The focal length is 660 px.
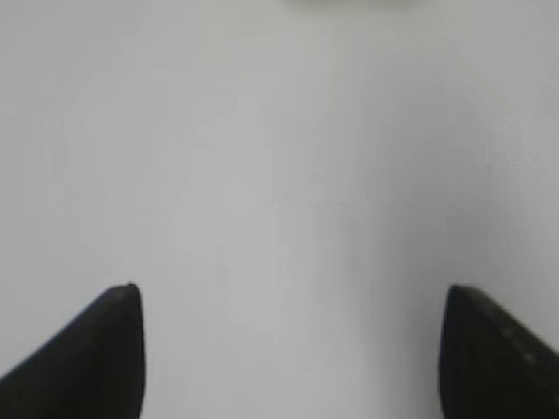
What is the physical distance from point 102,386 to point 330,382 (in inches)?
12.64

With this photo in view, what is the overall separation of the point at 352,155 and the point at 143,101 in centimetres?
14.1

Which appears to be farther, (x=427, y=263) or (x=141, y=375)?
(x=427, y=263)

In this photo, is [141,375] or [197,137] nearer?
[141,375]

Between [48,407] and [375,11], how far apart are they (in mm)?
375

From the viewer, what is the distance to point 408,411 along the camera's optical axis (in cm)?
39.9

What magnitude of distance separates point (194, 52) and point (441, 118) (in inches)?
6.47

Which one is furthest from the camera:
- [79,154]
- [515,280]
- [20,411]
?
[79,154]

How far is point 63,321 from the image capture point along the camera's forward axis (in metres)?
0.427

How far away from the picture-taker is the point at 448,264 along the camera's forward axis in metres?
0.401

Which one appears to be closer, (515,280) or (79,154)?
(515,280)

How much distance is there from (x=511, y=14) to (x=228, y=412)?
30.0cm

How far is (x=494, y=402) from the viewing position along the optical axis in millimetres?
96

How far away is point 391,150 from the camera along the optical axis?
40.7 centimetres

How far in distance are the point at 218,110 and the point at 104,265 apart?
12.3 centimetres

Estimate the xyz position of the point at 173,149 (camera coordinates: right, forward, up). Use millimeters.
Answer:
(-69, 424, 39)

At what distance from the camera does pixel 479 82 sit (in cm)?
40.3

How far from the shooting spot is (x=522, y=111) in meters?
0.399

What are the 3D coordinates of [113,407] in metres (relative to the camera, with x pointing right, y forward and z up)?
(-0.026, 0.105, -0.030)

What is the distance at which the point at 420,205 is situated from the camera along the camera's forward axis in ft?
1.325

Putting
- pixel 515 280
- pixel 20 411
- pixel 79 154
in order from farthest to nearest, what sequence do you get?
1. pixel 79 154
2. pixel 515 280
3. pixel 20 411

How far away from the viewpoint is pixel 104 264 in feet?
1.396

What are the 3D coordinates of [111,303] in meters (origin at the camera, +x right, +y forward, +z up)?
(-0.027, 0.109, -0.015)
